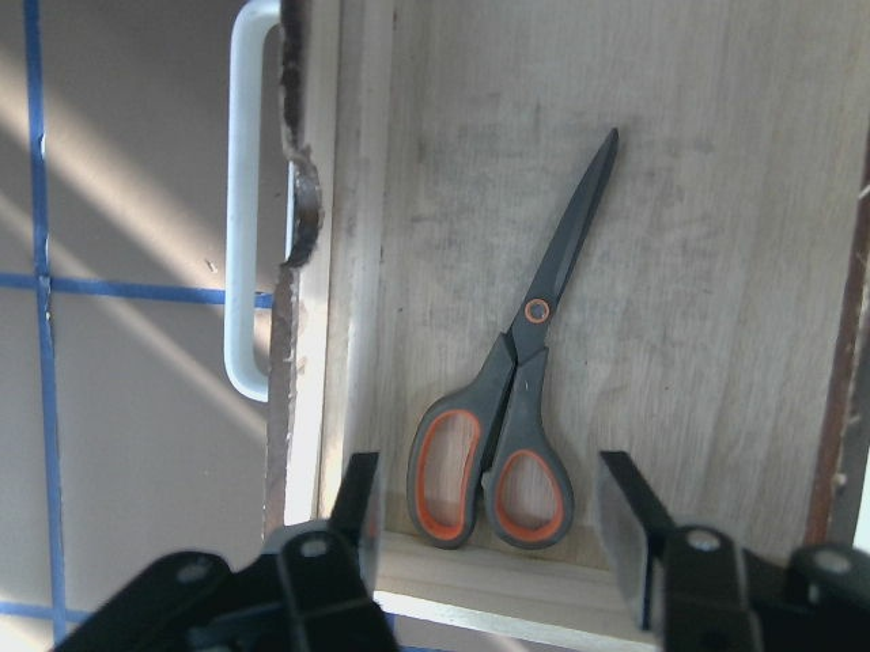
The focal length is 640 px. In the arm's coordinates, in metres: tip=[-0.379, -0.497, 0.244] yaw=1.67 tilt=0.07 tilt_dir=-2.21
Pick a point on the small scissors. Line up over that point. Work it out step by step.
Small scissors: at (496, 410)
Where the gripper would land: (493, 370)
Error right in the image ~ 0.001 m
Error up in the image ~ -0.018 m
Image right, in the arm's axes = (cos(yaw), sin(yaw)) = (cos(1.67), sin(1.67)) = (-0.099, 0.995)
Image up, in the arm's axes = (-sin(yaw), cos(yaw)) = (-0.995, -0.099)
Move = error right * image right + error up * image up = 0.001 * (-0.099, 0.995) + (-0.018) * (-0.995, -0.099) = (0.018, 0.003) m
New position = tip + move = (-0.379, -0.497) + (0.018, 0.003) = (-0.361, -0.494) m
Length of the move = sqrt(0.018**2 + 0.003**2) = 0.018 m
Lined up before moving (within 0.02 m)? 0.018 < 0.02, so yes
